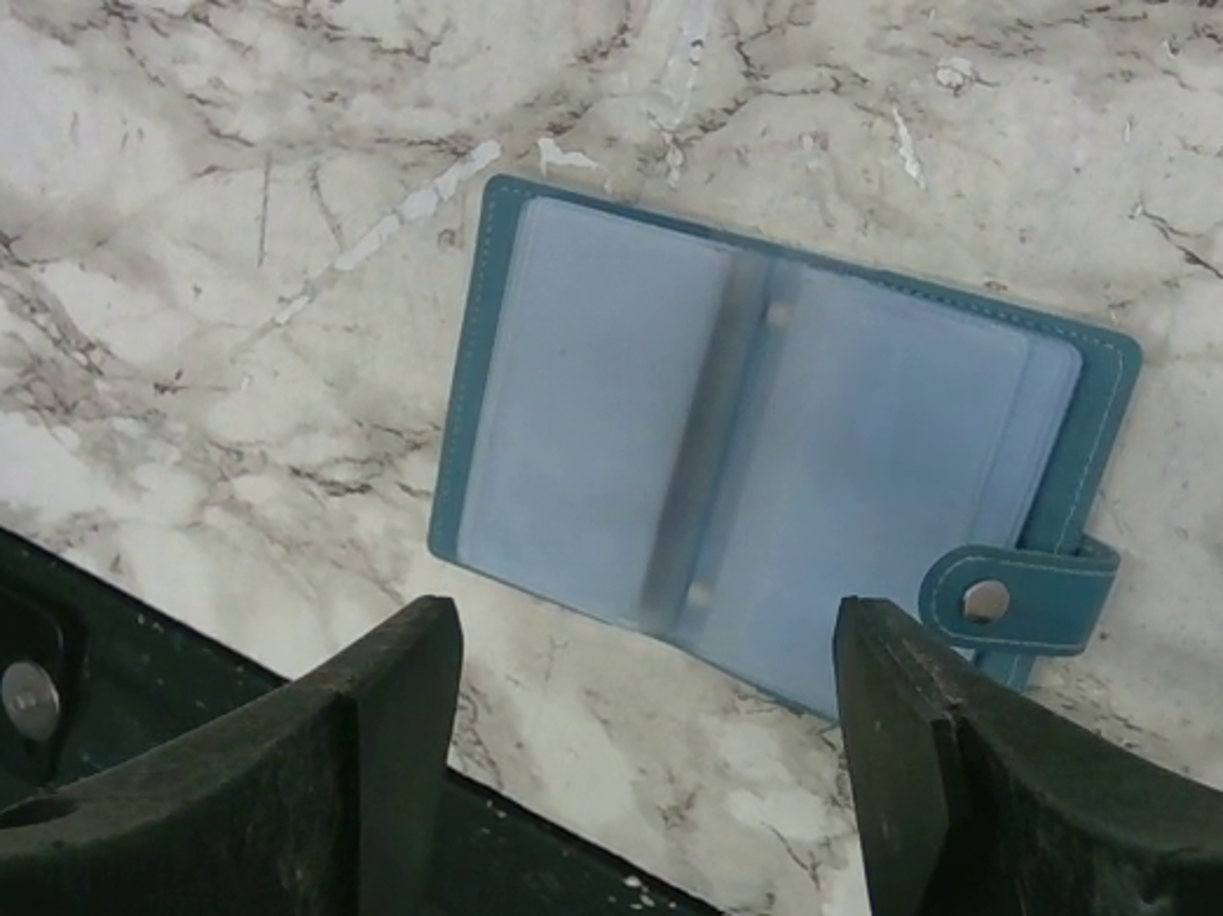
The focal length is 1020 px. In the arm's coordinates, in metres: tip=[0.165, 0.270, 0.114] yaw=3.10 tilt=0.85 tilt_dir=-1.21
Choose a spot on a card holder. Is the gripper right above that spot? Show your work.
Card holder: at (767, 427)
Where the gripper would land: (823, 534)
Offset right in the picture ≈ -0.014 m
Offset up in the picture ≈ 0.023 m
Picture right, in the arm's axes = (cos(yaw), sin(yaw)) = (cos(3.10), sin(3.10)) = (-0.999, 0.042)
Picture up, in the arm's axes = (-sin(yaw), cos(yaw)) = (-0.042, -0.999)
Move = offset right · picture right + offset up · picture up = -0.014 · (-0.999, 0.042) + 0.023 · (-0.042, -0.999) = (0.013, -0.024) m
New position = tip + move = (0.165, 0.270) + (0.013, -0.024) = (0.178, 0.246) m
Length of the move = √(0.013² + (-0.024)²) = 0.027 m
Lined up (within 0.02 m)? 0.027 ≥ 0.02, so no
